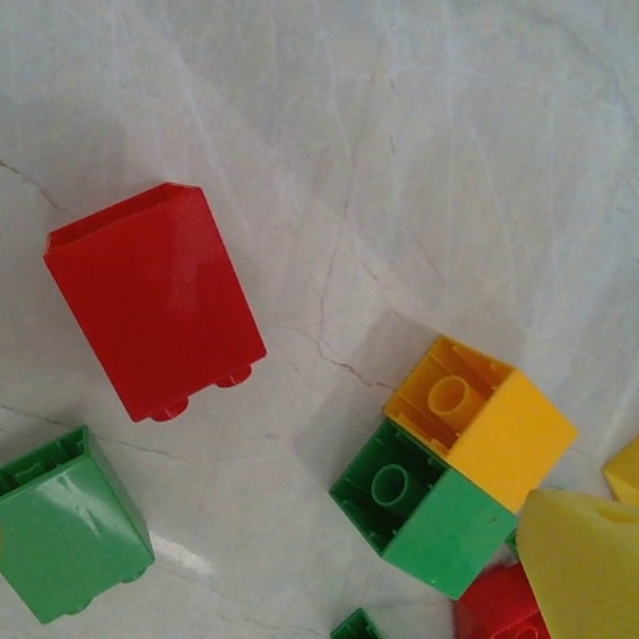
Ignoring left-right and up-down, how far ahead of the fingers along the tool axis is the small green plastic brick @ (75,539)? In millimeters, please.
22 millimeters.
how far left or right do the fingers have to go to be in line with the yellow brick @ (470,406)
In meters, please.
Right 0.061 meters.
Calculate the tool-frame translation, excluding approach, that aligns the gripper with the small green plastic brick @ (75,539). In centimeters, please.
Left 4.4 centimeters / down 3.1 centimeters.
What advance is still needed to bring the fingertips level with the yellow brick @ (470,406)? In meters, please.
0.053 meters.
